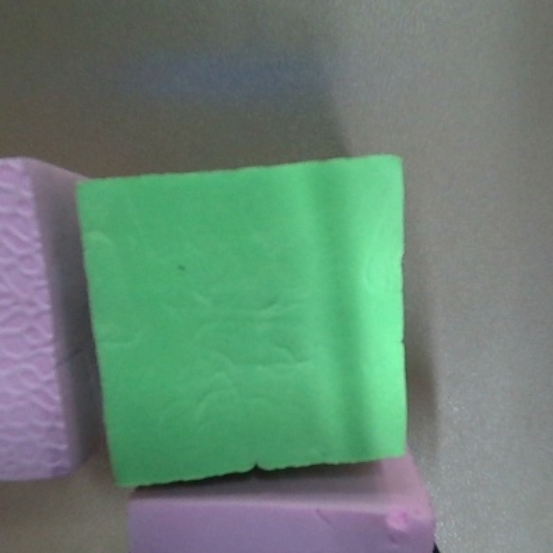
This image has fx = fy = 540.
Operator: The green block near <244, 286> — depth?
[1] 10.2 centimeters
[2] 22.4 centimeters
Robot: 1
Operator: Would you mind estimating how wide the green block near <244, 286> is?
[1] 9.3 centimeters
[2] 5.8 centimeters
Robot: 2
